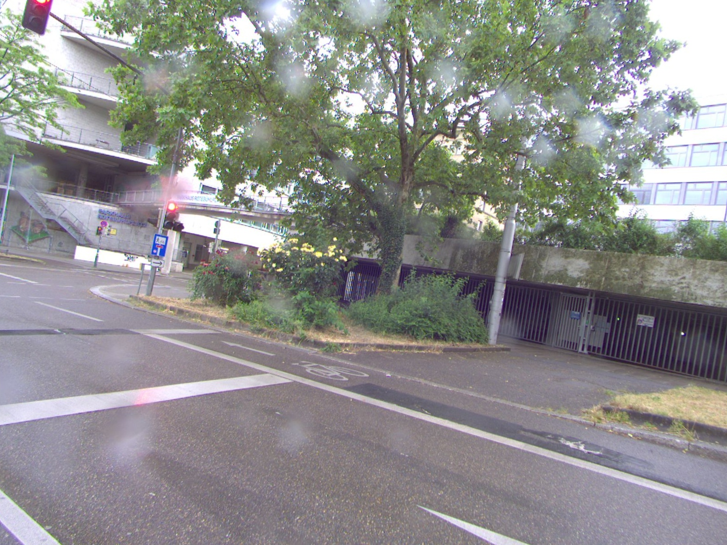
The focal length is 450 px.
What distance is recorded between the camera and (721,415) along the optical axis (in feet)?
22.6

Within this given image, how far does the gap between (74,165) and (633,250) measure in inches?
1930

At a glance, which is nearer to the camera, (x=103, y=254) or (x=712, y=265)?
(x=712, y=265)

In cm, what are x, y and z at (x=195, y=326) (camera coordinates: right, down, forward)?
(-398, 125, 1090)

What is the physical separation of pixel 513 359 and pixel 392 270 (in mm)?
5271

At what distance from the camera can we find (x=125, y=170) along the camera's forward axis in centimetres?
4449

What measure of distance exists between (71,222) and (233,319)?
34847mm

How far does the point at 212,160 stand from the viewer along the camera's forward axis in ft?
63.0

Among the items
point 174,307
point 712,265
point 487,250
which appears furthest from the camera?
point 487,250

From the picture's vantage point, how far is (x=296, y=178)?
2037cm

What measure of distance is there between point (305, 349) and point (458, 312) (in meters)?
5.97

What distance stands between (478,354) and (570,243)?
8.24m

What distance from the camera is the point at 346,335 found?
1152cm

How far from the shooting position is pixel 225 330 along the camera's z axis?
35.6 feet

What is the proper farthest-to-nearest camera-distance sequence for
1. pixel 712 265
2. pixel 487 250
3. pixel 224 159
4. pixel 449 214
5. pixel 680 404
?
pixel 449 214
pixel 487 250
pixel 224 159
pixel 712 265
pixel 680 404

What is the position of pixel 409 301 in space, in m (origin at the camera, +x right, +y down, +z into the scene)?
(1.50, 0.92, 14.36)

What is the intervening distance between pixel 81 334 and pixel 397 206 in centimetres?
1085

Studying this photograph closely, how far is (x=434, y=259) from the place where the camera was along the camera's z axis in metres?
18.4

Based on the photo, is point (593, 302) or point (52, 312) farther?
point (593, 302)

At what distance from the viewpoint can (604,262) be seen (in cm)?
1713

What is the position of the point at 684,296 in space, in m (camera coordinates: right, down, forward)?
(11.24, 0.81, 15.08)

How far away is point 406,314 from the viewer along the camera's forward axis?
1278 centimetres

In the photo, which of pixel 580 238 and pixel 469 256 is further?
pixel 469 256
